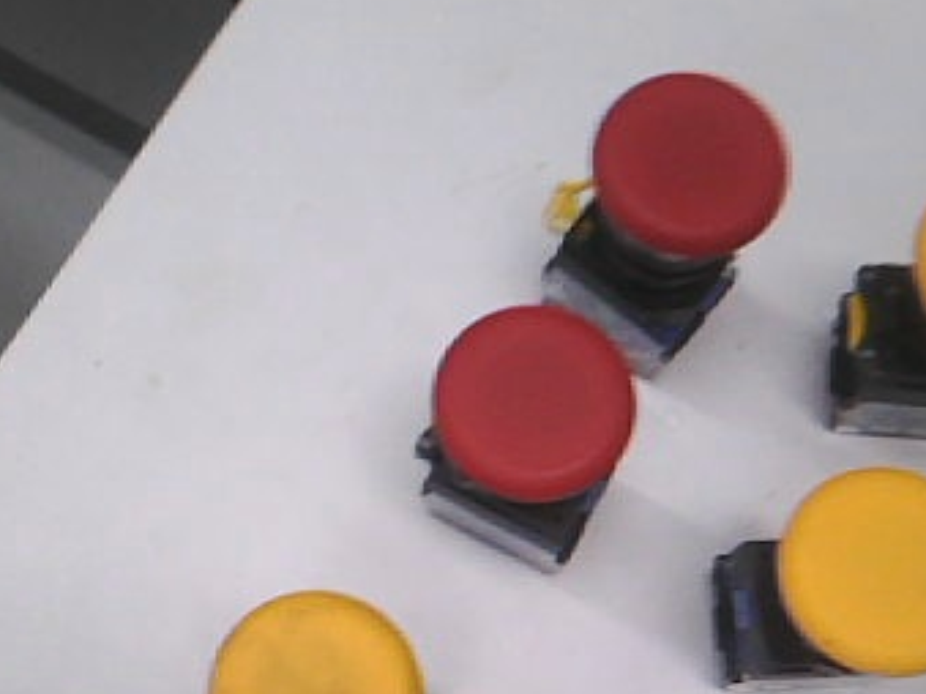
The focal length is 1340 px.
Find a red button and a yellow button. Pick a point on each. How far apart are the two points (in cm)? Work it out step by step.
Red button: at (536, 392), depth ≈ 24.7 cm
Yellow button: at (880, 561), depth ≈ 24.0 cm
Offset across the image ≈ 6.9 cm
Depth offset = 24.7 − 24.0 = 0.7 cm
Distance = √(offset across the image² + depth offset²) = √(6.9² + 0.7²) = 6.9 cm
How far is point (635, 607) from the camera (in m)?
0.31
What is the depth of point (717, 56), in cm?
34.7
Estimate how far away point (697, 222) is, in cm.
25.5
